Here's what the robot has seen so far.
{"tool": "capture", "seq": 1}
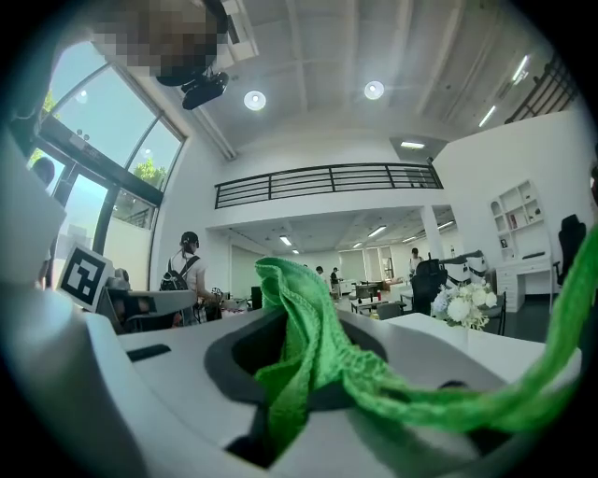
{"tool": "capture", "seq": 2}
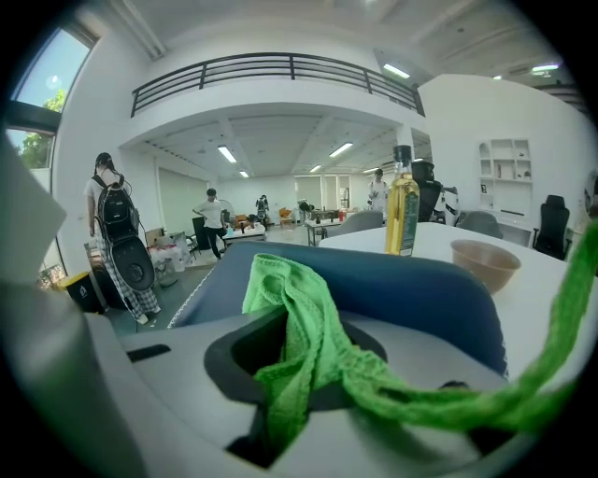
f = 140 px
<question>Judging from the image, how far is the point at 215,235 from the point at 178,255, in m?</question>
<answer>0.93 m</answer>
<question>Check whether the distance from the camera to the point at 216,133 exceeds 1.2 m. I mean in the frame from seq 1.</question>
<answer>Yes</answer>
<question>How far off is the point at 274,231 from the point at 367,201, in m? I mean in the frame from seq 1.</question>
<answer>2.88 m</answer>
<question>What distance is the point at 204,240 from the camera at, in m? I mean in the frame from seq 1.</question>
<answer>3.02 m</answer>
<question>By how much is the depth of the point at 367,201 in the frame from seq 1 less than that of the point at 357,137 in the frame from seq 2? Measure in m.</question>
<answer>0.45 m</answer>
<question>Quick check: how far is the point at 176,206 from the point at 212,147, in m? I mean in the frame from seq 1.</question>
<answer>2.26 m</answer>
